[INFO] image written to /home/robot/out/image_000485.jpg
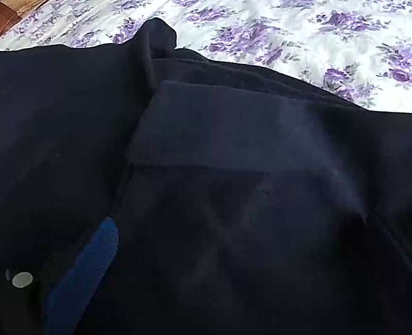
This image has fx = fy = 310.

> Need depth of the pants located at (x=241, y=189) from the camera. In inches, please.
around 4.7 inches
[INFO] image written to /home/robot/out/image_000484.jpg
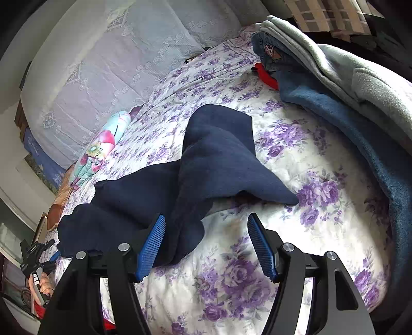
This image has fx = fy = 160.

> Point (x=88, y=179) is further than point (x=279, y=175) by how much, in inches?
around 19.9 inches
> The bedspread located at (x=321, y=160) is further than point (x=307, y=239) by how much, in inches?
around 1.2 inches
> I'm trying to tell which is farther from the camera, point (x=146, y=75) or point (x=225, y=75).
point (x=146, y=75)
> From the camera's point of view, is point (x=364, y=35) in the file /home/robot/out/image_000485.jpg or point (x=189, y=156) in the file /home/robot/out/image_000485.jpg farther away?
point (x=364, y=35) in the file /home/robot/out/image_000485.jpg
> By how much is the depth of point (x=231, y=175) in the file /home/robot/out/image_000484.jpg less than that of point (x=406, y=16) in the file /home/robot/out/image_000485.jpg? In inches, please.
3.7 inches
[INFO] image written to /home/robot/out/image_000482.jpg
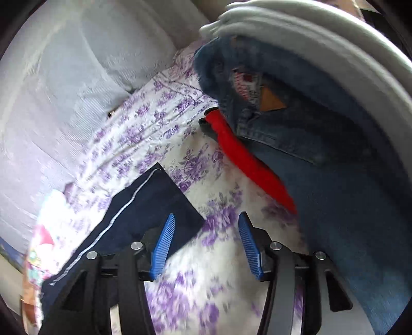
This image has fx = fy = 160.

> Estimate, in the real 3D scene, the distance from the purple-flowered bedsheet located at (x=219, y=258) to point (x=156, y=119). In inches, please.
around 15.2 inches
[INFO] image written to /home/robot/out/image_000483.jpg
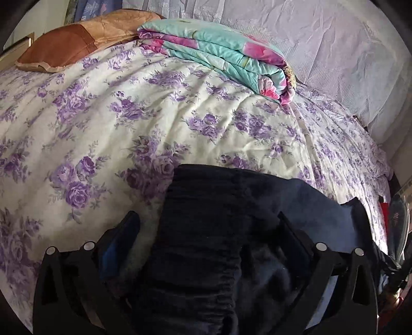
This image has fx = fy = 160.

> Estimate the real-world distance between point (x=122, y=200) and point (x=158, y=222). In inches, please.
around 1.2 inches
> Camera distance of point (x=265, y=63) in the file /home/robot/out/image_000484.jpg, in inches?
around 11.7 inches
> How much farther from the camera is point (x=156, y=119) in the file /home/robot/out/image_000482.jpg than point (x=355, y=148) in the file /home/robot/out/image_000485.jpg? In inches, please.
11.2 inches
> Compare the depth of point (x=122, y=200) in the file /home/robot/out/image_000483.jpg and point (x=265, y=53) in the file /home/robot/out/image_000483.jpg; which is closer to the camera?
point (x=122, y=200) in the file /home/robot/out/image_000483.jpg
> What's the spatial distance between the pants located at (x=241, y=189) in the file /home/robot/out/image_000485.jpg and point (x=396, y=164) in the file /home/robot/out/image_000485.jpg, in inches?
around 2.5 inches
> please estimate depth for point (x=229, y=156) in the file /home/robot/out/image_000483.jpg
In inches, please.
around 6.8 inches
